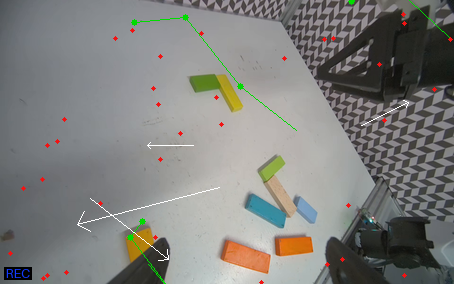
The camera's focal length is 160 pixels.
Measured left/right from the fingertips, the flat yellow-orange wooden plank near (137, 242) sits 0.138 m to the left.
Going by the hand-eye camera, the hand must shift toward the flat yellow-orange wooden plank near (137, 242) down.
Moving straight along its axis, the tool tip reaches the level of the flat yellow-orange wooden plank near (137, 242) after 0.077 m.
